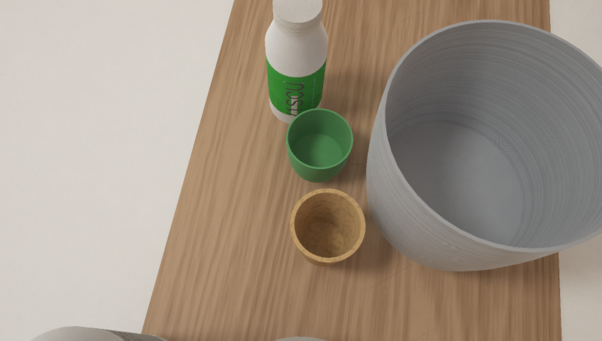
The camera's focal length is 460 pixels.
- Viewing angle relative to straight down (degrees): 21 deg
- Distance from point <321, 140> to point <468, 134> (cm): 12.0 centimetres
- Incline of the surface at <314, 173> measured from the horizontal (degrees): 88 deg
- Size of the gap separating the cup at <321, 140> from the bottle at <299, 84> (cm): 0.9 centimetres
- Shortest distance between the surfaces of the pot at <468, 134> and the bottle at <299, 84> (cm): 5.0 centimetres
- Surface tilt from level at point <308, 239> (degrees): 0 deg
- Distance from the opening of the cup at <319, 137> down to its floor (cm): 3.4 centimetres
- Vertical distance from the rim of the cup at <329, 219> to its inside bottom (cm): 5.0 centimetres
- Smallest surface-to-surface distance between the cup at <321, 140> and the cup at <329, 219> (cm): 2.1 centimetres
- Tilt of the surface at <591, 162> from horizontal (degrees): 87 deg
